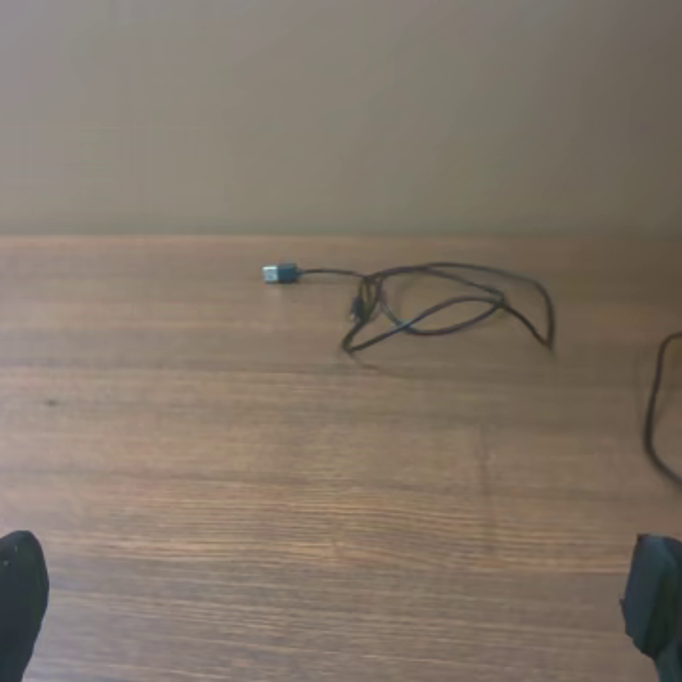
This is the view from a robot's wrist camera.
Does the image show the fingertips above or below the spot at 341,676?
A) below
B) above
B
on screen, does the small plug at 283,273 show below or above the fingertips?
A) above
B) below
A
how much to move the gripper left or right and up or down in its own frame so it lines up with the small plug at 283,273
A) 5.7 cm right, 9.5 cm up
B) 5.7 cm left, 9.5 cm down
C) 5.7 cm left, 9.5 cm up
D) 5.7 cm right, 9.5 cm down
B
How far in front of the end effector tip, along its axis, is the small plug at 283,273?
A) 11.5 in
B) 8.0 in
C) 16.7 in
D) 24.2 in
C
